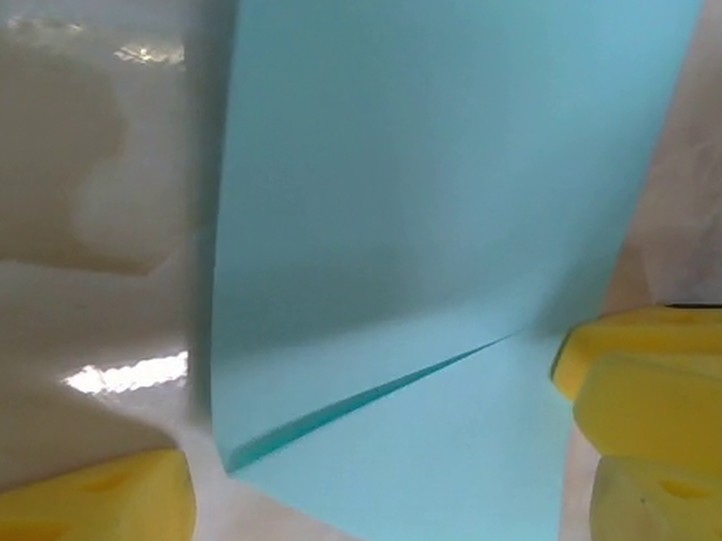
you're the gripper. is the paper at (470, 12) less than 30 mm from your fingertips? True or false? -> false
